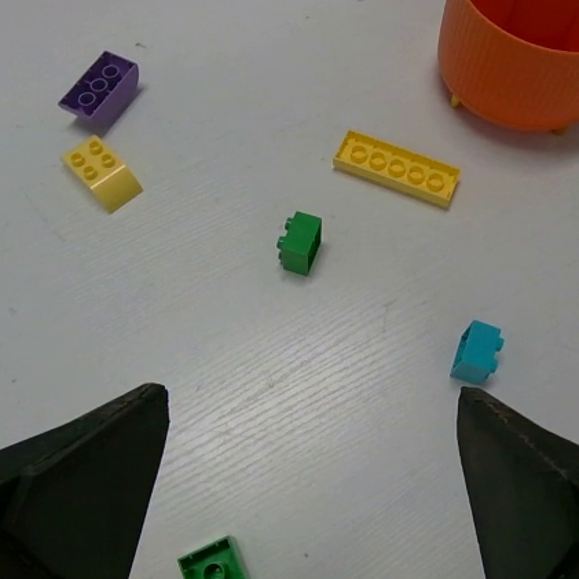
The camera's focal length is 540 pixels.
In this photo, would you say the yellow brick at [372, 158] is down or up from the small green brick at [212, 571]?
Up.
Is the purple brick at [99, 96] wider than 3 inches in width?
No.
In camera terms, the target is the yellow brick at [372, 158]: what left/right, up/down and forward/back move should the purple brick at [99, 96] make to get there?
Right 8.5 inches, down 2.0 inches and back 0.0 inches.
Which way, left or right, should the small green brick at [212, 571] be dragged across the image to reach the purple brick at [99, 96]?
Left.
